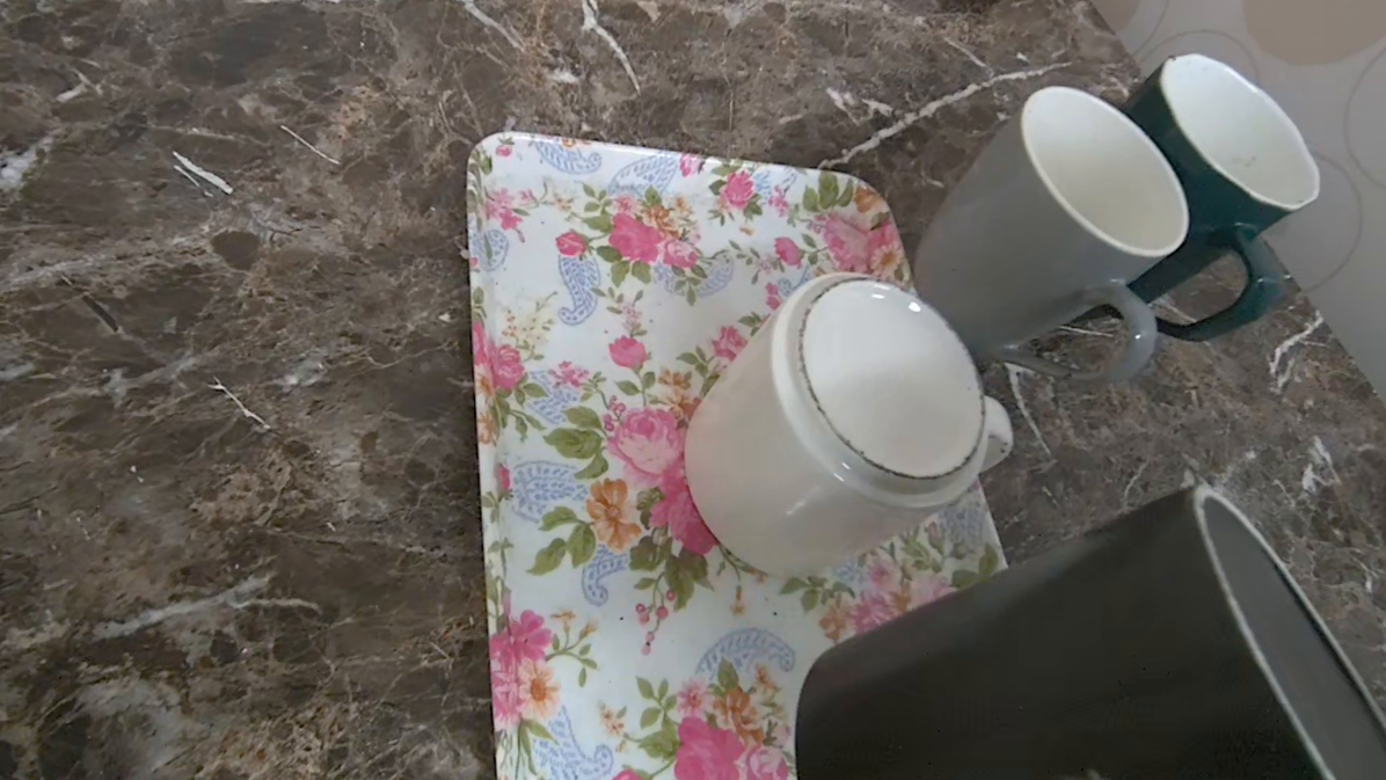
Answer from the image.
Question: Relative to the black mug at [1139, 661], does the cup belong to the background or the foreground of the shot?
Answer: the background

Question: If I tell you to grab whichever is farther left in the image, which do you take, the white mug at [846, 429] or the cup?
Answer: the white mug

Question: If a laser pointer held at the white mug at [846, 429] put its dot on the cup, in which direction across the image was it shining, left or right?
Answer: right

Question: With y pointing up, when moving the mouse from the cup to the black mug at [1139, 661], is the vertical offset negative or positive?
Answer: negative

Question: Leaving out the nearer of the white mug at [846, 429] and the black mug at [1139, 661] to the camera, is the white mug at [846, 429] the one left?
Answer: yes

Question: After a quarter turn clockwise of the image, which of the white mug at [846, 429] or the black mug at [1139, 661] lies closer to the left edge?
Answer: the black mug

